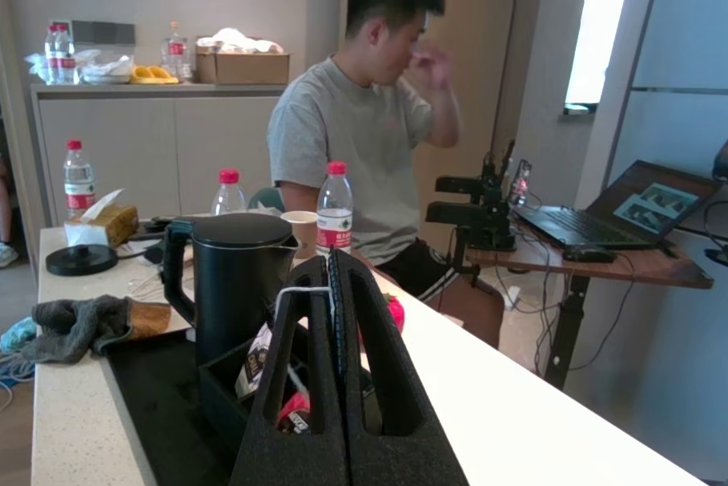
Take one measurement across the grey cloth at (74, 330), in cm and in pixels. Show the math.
True size ≈ 13.7 cm
Opposite edges: (41, 334), (130, 325)
Apparent size = √((130 − 41)² + (334 − 325)²) = 89 px
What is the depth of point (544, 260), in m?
1.219
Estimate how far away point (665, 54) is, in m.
1.492
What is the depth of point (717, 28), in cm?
136.4
